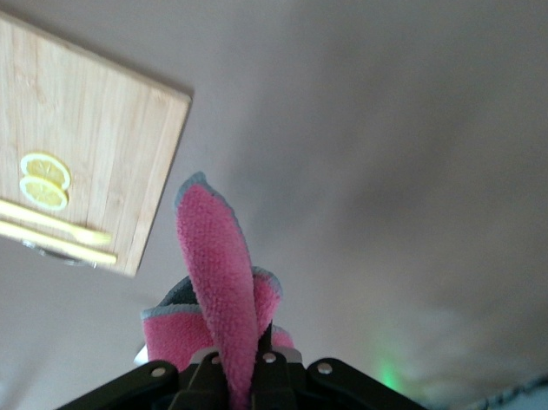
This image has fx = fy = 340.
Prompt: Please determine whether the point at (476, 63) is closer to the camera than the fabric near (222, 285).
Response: No

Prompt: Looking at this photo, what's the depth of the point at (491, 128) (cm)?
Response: 36 centimeters from the camera.

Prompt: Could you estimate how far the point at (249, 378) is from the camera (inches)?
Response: The depth is 4 inches.

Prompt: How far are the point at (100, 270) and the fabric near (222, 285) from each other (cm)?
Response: Straight line: 52 centimeters.

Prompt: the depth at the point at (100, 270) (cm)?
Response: The camera is 56 centimeters from the point at (100, 270).

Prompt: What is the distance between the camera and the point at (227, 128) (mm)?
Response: Its depth is about 385 millimeters.

